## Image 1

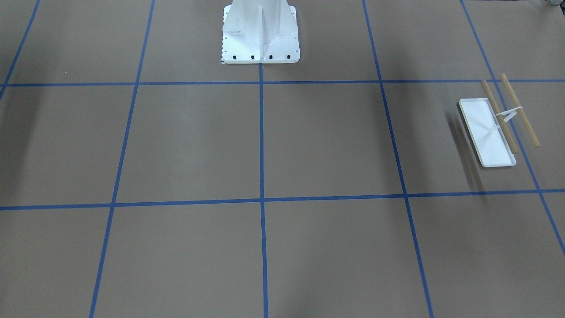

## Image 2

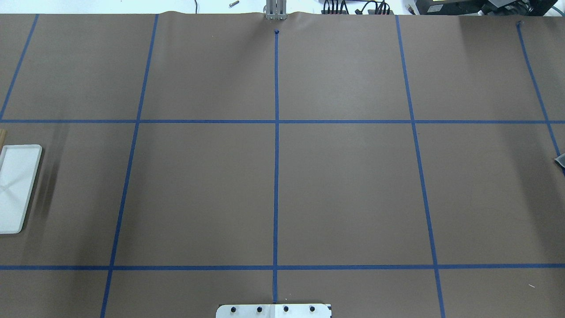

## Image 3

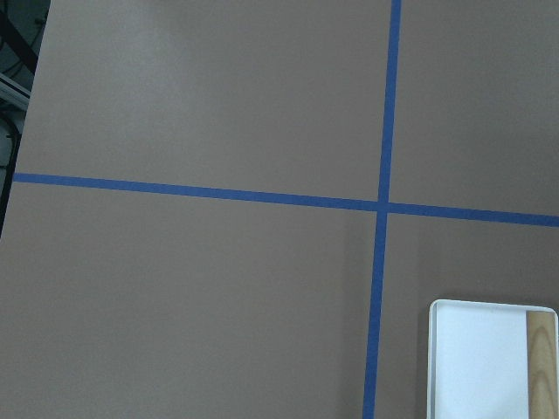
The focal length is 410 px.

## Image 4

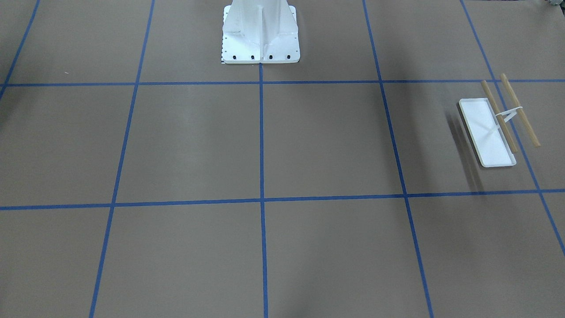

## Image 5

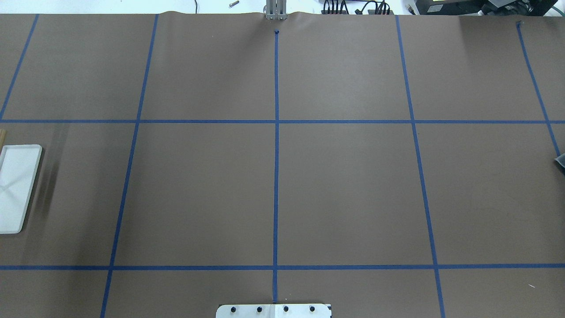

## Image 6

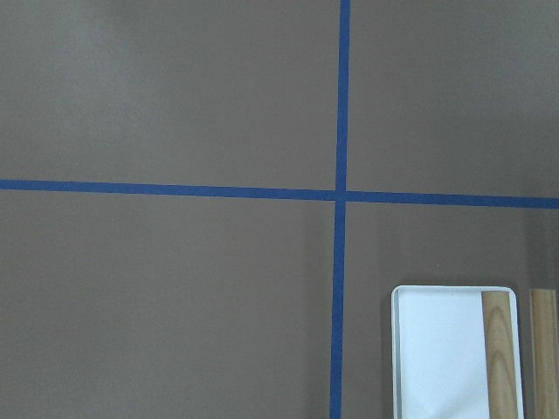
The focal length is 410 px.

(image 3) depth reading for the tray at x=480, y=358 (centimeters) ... 35.5
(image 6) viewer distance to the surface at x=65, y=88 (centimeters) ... 41.8
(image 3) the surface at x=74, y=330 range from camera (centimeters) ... 40.4
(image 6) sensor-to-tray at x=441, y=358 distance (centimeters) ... 35.5
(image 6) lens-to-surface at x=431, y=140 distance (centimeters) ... 38.7
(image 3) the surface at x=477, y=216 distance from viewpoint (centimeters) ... 37.7
